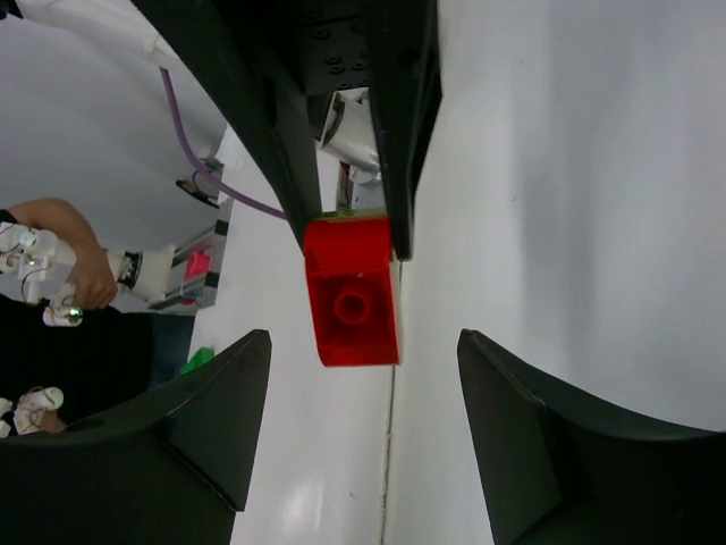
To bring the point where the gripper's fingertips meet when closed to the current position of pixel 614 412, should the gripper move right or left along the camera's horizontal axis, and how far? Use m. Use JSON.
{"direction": "right", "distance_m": 0.047}

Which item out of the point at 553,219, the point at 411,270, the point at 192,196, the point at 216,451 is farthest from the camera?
the point at 192,196

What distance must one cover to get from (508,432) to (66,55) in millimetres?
1242

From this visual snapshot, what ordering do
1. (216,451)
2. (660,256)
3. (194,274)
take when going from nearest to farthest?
(216,451) → (660,256) → (194,274)

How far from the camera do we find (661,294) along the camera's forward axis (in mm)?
272

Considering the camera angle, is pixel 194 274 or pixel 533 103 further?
pixel 194 274

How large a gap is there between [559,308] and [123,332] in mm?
1058

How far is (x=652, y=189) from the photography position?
291 mm

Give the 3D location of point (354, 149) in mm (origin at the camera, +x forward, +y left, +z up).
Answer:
(501, 19, 144)

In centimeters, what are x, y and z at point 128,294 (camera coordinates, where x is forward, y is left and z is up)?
(116.9, 64.0, -4.3)

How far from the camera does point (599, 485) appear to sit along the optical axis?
6.0cm

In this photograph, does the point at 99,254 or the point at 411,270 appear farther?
the point at 99,254

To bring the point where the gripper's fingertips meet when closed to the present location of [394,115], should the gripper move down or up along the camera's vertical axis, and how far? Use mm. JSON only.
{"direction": "up", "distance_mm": 75}

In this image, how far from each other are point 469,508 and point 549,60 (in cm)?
37.4

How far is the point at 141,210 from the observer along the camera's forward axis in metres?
1.64

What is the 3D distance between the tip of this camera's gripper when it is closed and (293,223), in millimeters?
59

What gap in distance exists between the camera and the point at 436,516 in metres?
0.36

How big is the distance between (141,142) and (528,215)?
1.26m

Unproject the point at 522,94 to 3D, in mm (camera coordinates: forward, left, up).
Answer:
(396, -135, 164)

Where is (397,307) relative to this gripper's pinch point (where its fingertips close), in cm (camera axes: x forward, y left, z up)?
(3.2, -1.3, 1.0)

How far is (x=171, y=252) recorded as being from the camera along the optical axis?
110.0cm

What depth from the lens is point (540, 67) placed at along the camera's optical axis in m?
0.39

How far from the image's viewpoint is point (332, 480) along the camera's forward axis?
0.46 metres

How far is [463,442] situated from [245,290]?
0.50 metres

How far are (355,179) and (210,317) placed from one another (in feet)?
1.53

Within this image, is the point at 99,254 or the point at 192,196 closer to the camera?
the point at 99,254

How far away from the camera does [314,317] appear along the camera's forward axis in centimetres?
17.2
